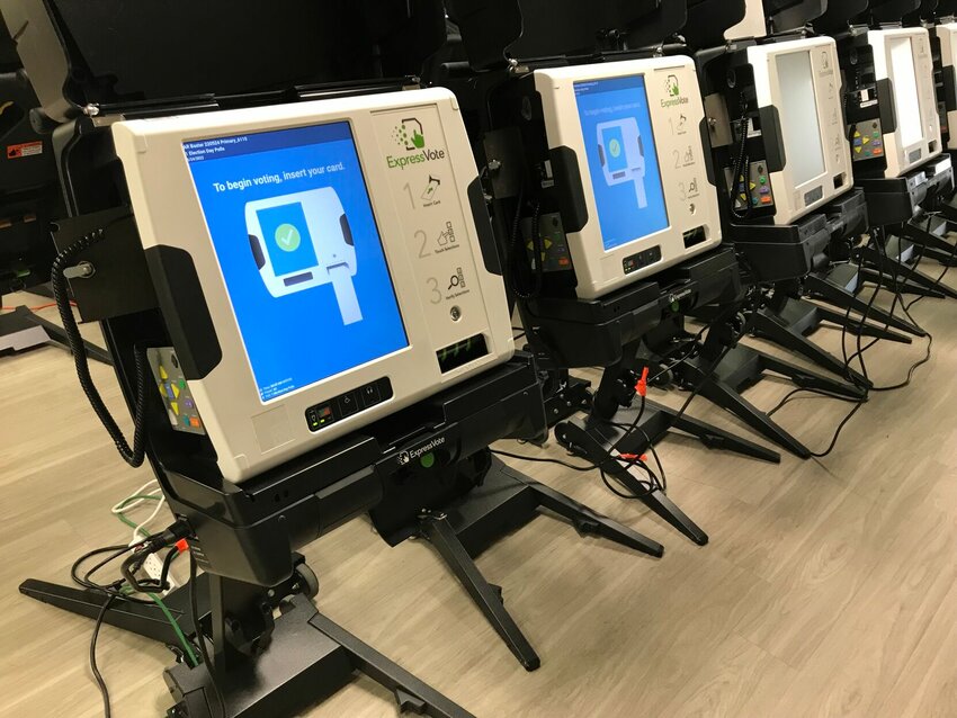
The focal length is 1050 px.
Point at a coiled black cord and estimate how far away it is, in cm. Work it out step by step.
Location: (85, 365)
Edge pixels: (62, 252), (139, 466)
Apparent size = sqrt((139 - 62)^2 + (466 - 252)^2) = 227 px
Actual size: about 22.4 cm
Distance = focal length * actual size / apparent size = 1050 * 22.4 / 227 = 103.6 cm
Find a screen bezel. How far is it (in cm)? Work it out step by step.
Location: (205, 284)
Edge pixels: (141, 236), (509, 321)
Apparent size = sqrt((509 - 141)^2 + (321 - 236)^2) = 378 px
Actual size: about 36.2 cm
Distance = focal length * actual size / apparent size = 1050 * 36.2 / 378 = 100.6 cm
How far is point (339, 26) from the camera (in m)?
1.306
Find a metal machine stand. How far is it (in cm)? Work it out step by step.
Location: (620, 360)
Edge pixels: (623, 290), (668, 522)
Apparent size = sqrt((668 - 623)^2 + (522 - 290)^2) = 236 px
Actual size: about 34.3 cm
Distance = focal length * actual size / apparent size = 1050 * 34.3 / 236 = 152.6 cm
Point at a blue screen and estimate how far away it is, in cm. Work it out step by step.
Location: (294, 254)
Edge pixels: (258, 133), (334, 374)
Apparent size = sqrt((334 - 258)^2 + (374 - 133)^2) = 253 px
Actual size: about 25.1 cm
Distance = focal length * actual size / apparent size = 1050 * 25.1 / 253 = 104.2 cm
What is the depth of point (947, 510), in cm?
151.1
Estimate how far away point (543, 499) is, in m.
1.581
